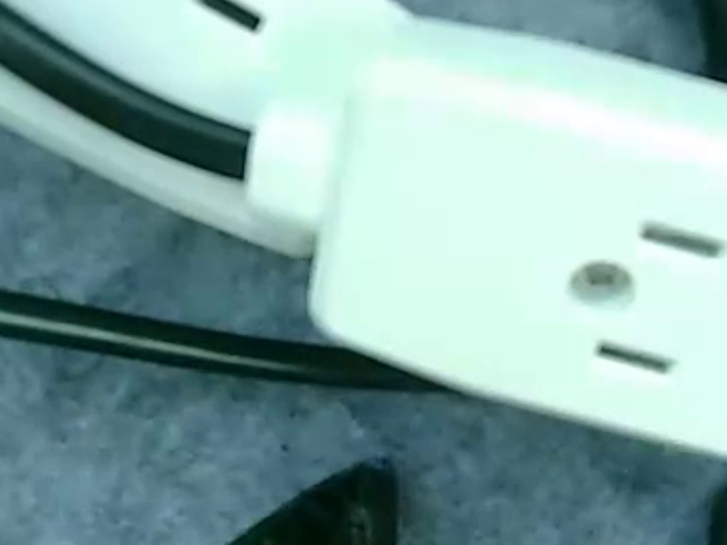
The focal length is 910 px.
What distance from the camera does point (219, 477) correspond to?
143 mm

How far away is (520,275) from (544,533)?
60 millimetres

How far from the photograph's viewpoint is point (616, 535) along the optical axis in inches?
5.11

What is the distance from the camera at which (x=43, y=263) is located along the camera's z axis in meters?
0.144

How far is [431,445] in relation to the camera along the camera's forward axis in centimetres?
13.4

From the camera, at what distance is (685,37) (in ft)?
0.389

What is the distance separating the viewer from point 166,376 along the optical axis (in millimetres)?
142

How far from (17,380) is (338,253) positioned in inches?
3.01

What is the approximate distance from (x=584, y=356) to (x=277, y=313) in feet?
0.196

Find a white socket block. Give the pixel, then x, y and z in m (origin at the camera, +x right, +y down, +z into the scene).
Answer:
(604, 275), at (0.024, 0.000, 0.088)

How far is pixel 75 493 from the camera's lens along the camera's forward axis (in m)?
0.149

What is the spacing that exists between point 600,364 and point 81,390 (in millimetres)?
88

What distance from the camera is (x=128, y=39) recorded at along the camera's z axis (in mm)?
107

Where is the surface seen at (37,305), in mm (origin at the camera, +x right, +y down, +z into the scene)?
(-40, 4, 118)

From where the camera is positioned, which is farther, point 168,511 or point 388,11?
point 168,511

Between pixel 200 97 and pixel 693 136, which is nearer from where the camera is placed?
pixel 693 136

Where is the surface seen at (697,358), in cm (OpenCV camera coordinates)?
(3.3, 0.8, 8.7)
